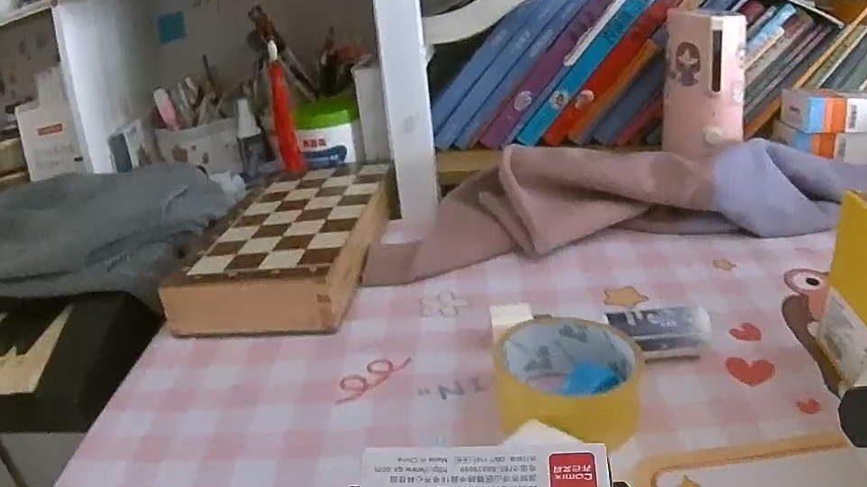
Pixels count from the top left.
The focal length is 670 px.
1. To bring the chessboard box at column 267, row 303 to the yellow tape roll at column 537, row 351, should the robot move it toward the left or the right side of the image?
Right.
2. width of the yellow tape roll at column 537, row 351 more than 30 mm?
Yes.
